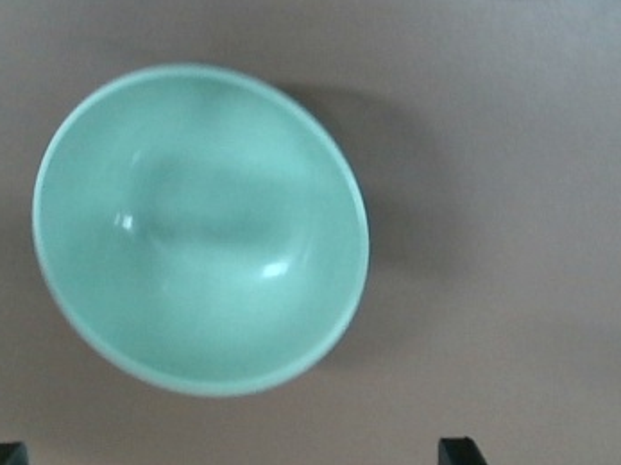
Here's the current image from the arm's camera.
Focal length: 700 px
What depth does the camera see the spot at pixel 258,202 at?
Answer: Maybe 309 millimeters.
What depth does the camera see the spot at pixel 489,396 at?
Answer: Maybe 332 millimeters.
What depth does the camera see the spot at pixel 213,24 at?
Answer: Maybe 292 millimeters.
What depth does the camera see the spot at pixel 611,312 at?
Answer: Maybe 308 millimeters.
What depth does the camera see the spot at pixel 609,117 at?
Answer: Maybe 280 millimeters.
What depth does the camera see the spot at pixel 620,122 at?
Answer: Maybe 280 millimeters.
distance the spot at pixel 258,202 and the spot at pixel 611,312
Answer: It's about 161 millimeters.
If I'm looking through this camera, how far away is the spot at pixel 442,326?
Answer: 324 millimeters.
